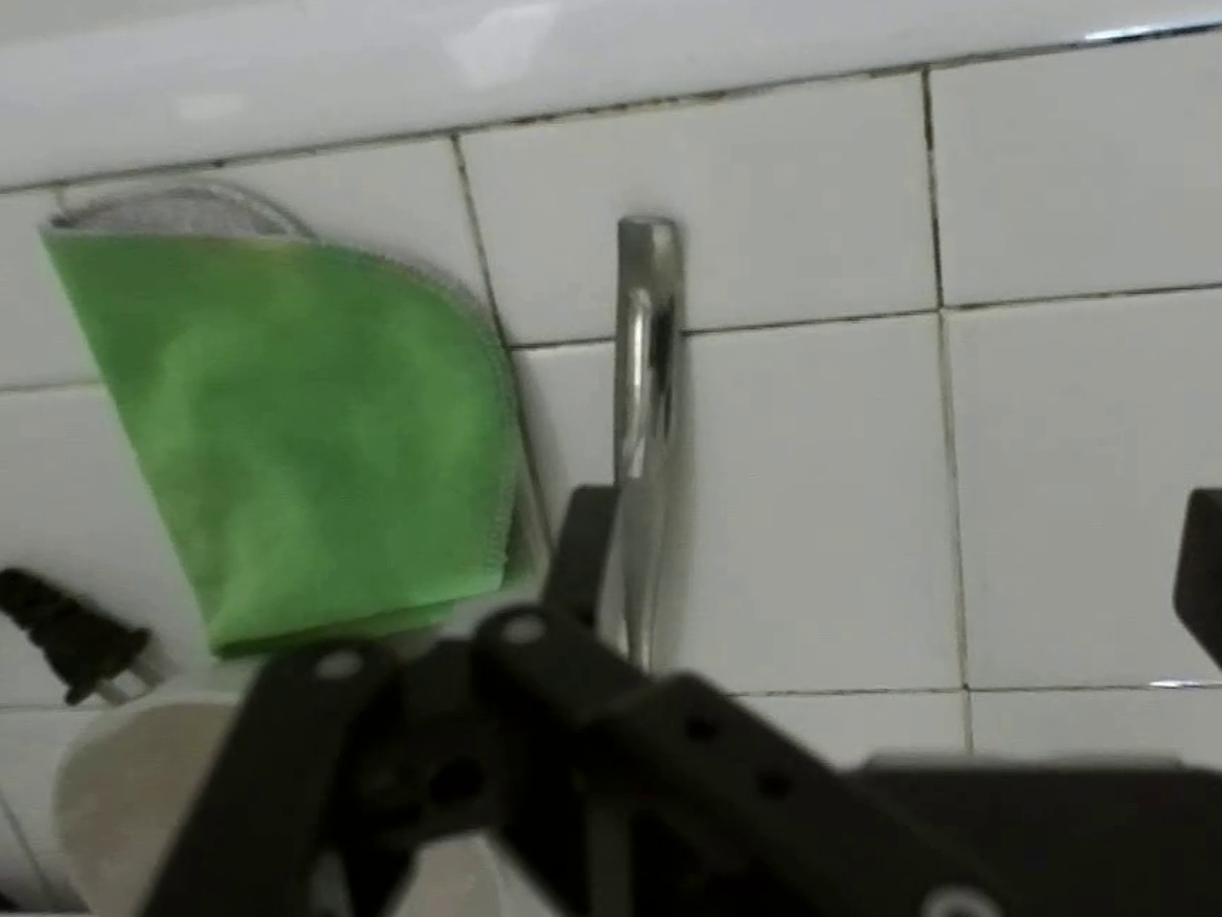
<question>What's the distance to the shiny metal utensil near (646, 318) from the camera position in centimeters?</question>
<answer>25.7 centimetres.</answer>
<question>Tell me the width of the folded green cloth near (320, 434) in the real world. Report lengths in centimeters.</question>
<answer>10.4 centimetres.</answer>
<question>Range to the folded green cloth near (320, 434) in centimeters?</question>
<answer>26.6 centimetres.</answer>
